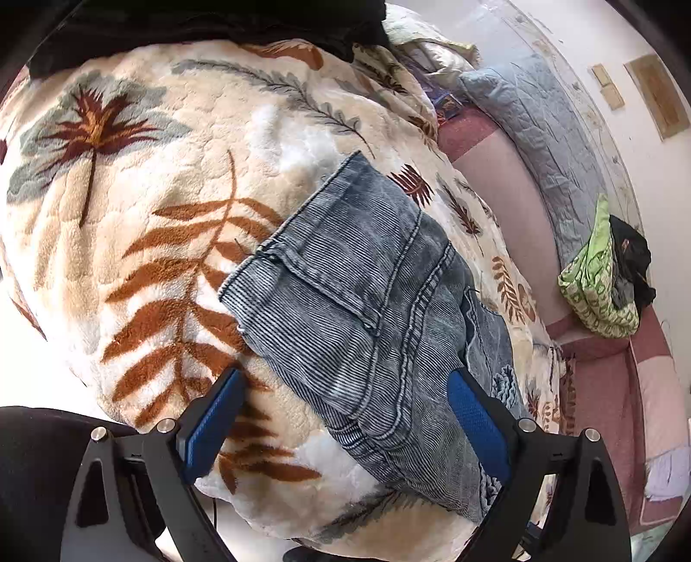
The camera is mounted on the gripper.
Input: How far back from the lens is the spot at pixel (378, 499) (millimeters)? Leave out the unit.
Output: 136
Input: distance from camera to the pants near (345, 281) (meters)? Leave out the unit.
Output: 0.127
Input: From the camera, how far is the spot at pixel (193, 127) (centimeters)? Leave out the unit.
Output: 12.5
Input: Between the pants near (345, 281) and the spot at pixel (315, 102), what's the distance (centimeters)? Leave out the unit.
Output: 22.9
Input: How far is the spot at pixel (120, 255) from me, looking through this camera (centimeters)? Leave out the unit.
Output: 8.7
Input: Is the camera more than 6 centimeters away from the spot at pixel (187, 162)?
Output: Yes
